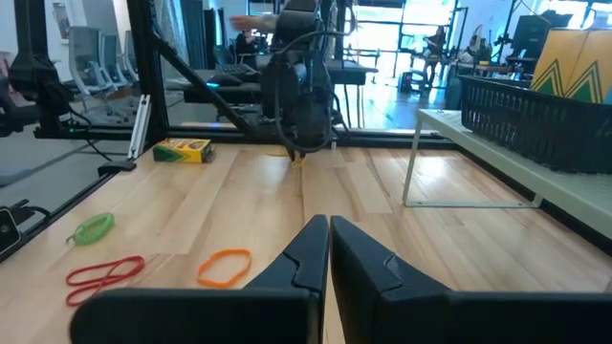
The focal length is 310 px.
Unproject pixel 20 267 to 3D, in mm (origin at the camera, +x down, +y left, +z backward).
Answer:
(98, 304, -329)

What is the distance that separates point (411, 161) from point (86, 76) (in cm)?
395.7

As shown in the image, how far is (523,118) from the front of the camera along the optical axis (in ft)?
0.826

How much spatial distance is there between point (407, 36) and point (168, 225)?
3875 mm

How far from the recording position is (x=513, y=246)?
40.4 cm

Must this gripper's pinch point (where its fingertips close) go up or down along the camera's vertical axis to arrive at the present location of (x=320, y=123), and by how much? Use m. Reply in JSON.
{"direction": "up", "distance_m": 0.110}

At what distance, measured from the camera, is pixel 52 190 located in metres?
0.500

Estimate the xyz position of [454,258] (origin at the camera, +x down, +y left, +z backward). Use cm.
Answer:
(10.1, -18.4, -37.6)

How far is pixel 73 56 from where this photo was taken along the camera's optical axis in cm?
320.1

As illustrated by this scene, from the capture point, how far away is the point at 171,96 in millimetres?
816

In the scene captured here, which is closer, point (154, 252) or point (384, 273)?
point (384, 273)

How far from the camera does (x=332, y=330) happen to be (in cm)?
27.5

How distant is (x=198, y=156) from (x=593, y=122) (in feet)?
1.869

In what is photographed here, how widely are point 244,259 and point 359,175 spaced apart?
0.314 meters

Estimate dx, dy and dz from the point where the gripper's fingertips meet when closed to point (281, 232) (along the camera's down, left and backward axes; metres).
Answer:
(0.057, 0.040, -0.302)

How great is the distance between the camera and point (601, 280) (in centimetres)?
35.1

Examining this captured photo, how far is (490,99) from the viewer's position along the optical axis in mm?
287

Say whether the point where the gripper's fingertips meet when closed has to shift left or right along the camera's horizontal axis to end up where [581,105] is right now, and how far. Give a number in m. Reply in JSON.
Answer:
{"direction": "right", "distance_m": 0.179}

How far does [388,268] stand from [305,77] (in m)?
0.491

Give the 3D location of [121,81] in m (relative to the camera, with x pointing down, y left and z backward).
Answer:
(-1.126, 2.178, -3.676)

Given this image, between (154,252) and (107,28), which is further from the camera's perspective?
(107,28)

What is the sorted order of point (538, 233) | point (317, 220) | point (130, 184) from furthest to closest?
point (130, 184) > point (538, 233) > point (317, 220)

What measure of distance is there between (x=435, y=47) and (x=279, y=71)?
12.380 feet

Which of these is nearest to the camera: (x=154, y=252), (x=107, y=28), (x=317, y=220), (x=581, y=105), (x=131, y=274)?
(x=317, y=220)

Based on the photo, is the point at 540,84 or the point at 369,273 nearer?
the point at 369,273

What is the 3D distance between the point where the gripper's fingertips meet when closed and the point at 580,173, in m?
0.234

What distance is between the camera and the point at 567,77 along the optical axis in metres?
0.227
